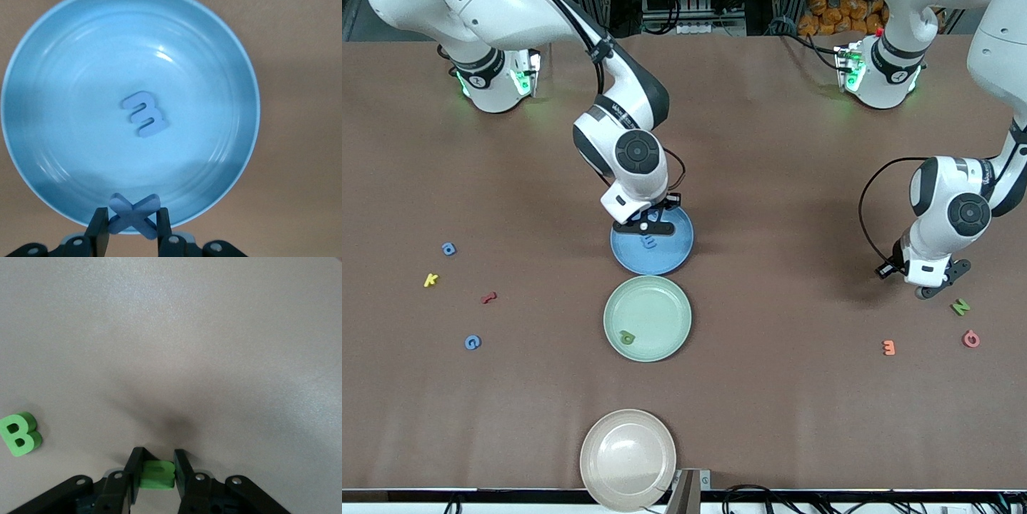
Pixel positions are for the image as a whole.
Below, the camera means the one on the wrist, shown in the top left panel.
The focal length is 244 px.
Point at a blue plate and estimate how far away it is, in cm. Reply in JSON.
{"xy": [33, 73], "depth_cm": 18.5}
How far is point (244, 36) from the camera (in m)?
0.199
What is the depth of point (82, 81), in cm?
19.9
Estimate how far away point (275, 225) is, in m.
0.257
